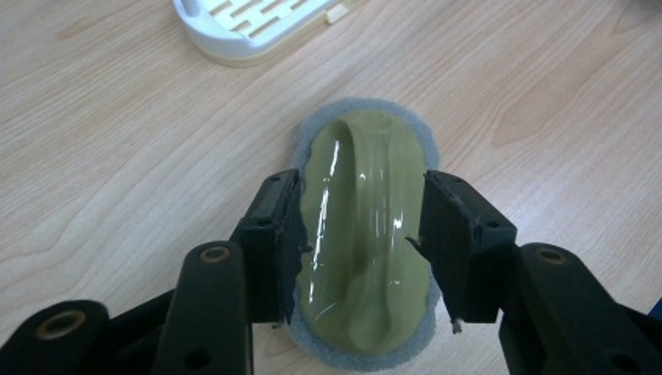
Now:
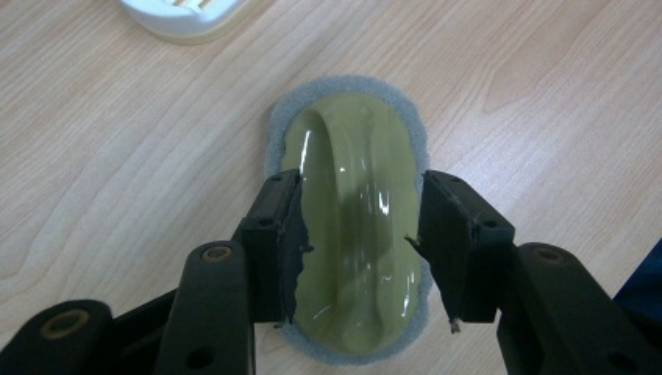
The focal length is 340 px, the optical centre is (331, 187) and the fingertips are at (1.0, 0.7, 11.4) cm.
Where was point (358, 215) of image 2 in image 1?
[372, 220]
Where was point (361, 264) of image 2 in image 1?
[371, 267]
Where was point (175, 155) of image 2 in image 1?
[209, 157]
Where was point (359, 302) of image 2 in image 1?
[367, 303]
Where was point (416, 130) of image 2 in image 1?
[429, 150]
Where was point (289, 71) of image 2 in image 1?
[319, 95]
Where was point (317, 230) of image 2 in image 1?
[334, 234]
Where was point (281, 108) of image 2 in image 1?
[310, 121]
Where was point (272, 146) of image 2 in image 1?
[298, 152]
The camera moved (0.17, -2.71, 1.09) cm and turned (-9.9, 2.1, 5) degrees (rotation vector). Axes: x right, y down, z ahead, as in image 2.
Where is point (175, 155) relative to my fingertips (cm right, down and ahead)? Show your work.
In image 1: (209, 157)
Lens distortion: small
Corrected for the turn = (209, 157) rotated by (9.9, -2.1, -5) degrees = (186, 107)
Shift in y = 107 − 155 = -48 px
Pixels from centre = 107 − 187 = -80 px
Depth = (focal length × move down − pixels from centre × move ahead) / shift = (340 × (-2.71) − (-80) × 1.09) / (-48) = (-921.4 − (-87.2)) / (-48) = -834.2 / (-48) = 17.4 cm
Right of the camera = (x − centre x) × depth / focal length = (175 − 331) × 17.4 / 340 = -8.0 cm
Down from the camera = (y − centre y) × depth / focal length = (155 − 187) × 17.4 / 340 = -1.6 cm
From the fingertips = (right, down, depth) − fingertips = (-8.0, -1.6, 17.4) − (1.0, 0.7, 11.4) = (-9.0, -2.3, 6.0) cm
Between the fingers? no
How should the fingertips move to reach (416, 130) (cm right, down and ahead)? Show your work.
In image 1: (429, 150)
Lens distortion: small
Corrected for the turn = (429, 150) rotated by (9.9, -2.1, -5) degrees = (413, 81)
Shift in y = 81 − 130 = -49 px
Pixels from centre = 81 − 187 = -106 px
Depth = (focal length × move down − pixels from centre × move ahead) / shift = (340 × (-2.71) − (-106) × 1.09) / (-49) = (-921.4 − (-115.54)) / (-49) = -805.86 / (-49) = 16.4 cm
Right of the camera = (x − centre x) × depth / focal length = (416 − 331) × 16.4 / 340 = 4.1 cm
Down from the camera = (y − centre y) × depth / focal length = (130 − 187) × 16.4 / 340 = -2.7 cm
From the fingertips = (right, down, depth) − fingertips = (4.1, -2.7, 16.4) − (1.0, 0.7, 11.4) = (3.1, -3.4, 5.0) cm
Between the fingers? no
